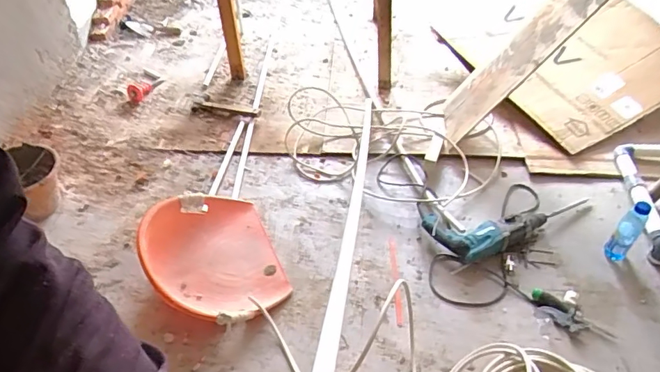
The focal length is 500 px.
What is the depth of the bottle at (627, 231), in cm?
148.9
